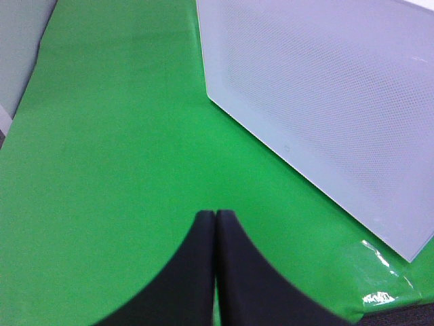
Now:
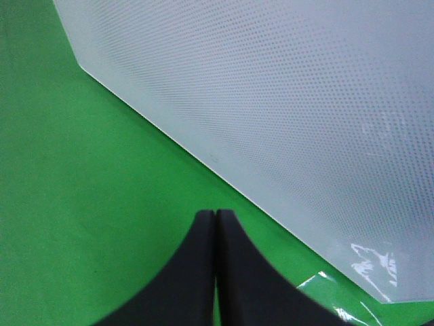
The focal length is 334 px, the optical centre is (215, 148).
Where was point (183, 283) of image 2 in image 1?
on the gripper
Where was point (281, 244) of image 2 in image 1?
[333, 217]
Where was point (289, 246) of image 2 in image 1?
[340, 219]
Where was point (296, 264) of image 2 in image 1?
[344, 232]
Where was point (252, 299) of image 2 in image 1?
on the gripper
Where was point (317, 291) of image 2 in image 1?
[358, 252]
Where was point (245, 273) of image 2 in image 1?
on the gripper
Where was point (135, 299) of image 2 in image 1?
on the gripper
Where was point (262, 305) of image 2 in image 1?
on the gripper
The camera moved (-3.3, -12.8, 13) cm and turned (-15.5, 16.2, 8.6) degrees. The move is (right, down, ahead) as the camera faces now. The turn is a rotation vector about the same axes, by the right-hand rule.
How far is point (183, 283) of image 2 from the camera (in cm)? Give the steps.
Same point in image 1: it moves with the camera, so can't triangulate
Estimated depth ≈ 7.3 cm
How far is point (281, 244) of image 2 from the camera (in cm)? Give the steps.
Same point in image 1: (333, 217)
Lens distortion: small
Without the rotation = (333, 217) rotated by (15.5, -16.2, -8.6) degrees = (235, 114)
Disparity in y = 114 − 244 = -130 px
Pixels from centre = 114 − 148 = -34 px
Depth = (focal length × move down − pixels from centre × move ahead) / disparity = (334 × (-12.8) − (-34) × 13) / (-130) = (-4275.2 − (-442)) / (-130) = -3833.2 / (-130) = 29.5 cm
